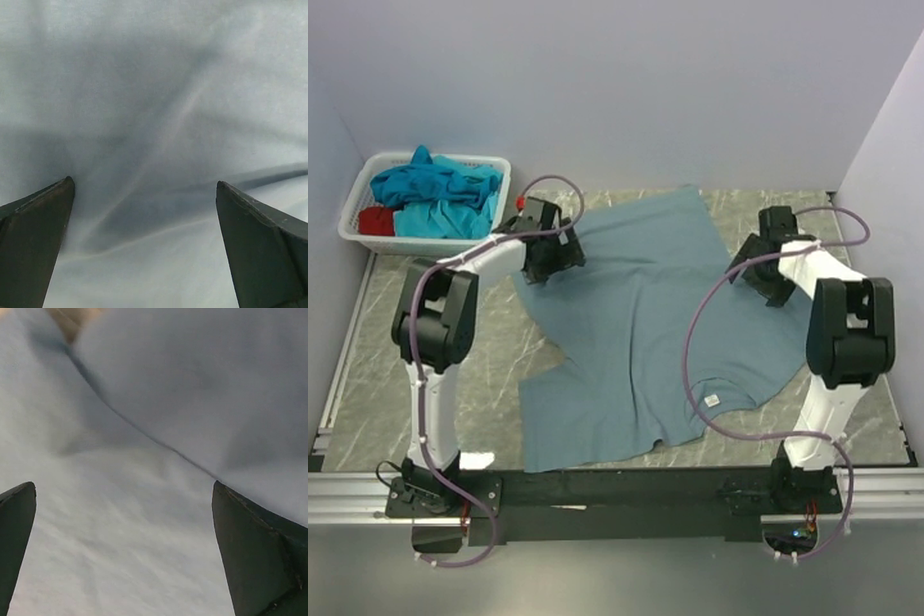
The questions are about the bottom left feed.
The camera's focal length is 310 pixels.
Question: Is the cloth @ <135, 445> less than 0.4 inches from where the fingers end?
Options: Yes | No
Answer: No

